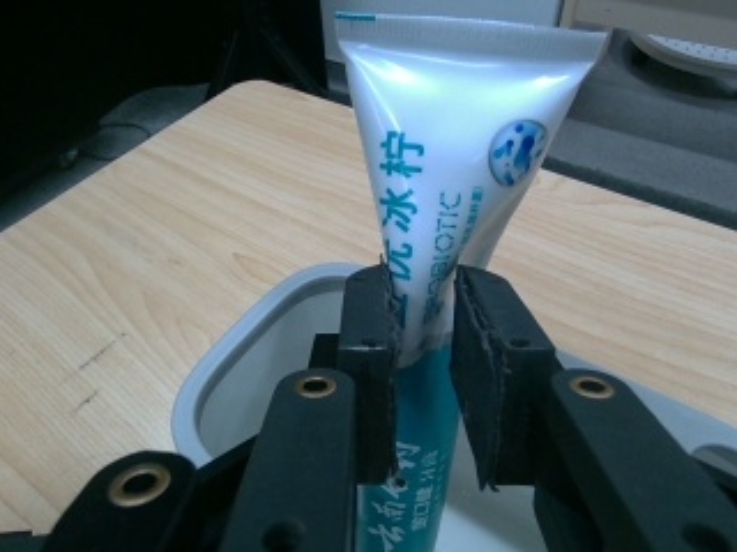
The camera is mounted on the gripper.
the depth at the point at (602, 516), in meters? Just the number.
0.05
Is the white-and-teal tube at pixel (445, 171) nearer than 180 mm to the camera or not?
yes
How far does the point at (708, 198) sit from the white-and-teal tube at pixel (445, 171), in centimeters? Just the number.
138
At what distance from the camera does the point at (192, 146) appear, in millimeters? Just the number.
414
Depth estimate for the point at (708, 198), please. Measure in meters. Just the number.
1.18
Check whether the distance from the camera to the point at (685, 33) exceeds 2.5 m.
no
